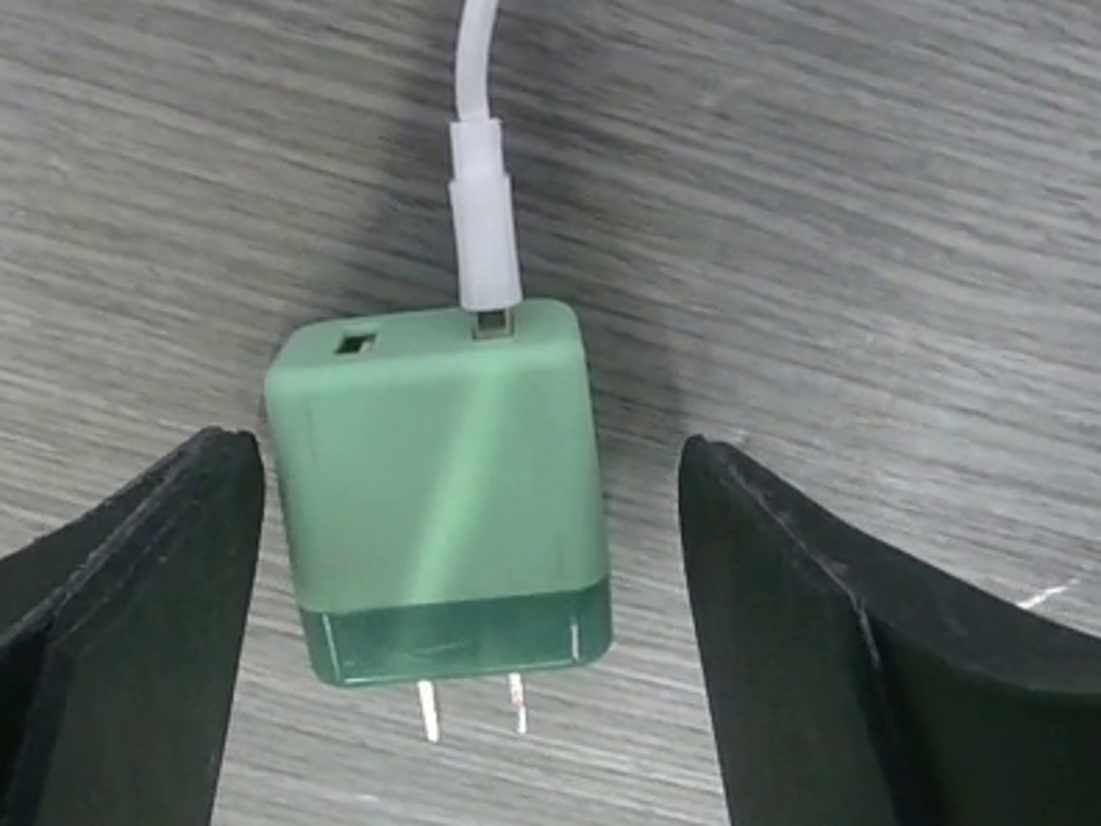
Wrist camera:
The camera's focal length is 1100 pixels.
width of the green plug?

It's about 0.038m across.

